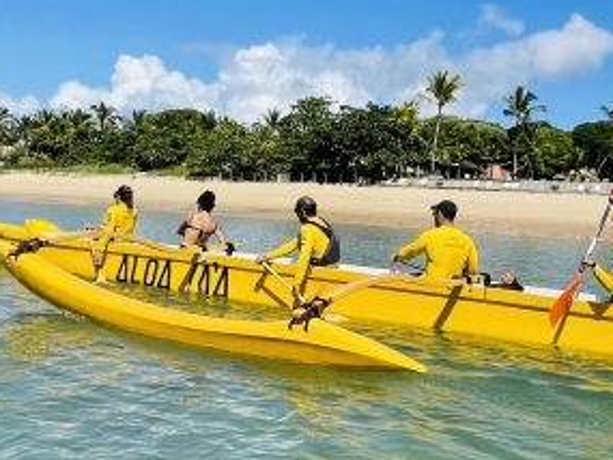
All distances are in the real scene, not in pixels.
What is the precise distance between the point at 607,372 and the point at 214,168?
62.8 metres

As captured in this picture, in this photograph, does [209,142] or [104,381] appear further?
[209,142]

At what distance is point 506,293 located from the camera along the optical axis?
930 cm

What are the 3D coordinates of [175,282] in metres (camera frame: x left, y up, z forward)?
(1.83, -0.76, 13.18)

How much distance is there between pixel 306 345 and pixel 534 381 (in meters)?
2.23

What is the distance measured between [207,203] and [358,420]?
7.22 metres

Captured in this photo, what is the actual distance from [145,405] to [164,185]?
5281 cm

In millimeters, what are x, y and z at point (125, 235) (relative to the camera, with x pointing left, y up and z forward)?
(2734, -67, 14254)

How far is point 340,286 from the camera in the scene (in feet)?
33.7

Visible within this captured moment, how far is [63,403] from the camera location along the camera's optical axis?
24.8ft

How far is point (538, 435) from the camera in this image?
640 centimetres

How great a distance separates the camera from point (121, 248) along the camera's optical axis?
1404cm

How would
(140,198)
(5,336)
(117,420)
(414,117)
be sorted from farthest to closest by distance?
1. (414,117)
2. (140,198)
3. (5,336)
4. (117,420)

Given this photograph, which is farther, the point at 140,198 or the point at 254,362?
the point at 140,198

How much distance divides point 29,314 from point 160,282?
2.01 m

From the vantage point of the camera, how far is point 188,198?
51774 mm

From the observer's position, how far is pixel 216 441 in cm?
645

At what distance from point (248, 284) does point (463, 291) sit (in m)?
3.57

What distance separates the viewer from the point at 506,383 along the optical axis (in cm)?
794

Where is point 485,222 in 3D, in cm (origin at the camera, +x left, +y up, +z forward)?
(-758, 30, 3542)

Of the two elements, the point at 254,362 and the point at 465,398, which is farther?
the point at 254,362

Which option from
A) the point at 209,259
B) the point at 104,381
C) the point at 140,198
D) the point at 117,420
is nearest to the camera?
the point at 117,420

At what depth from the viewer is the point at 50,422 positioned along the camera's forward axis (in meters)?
6.99
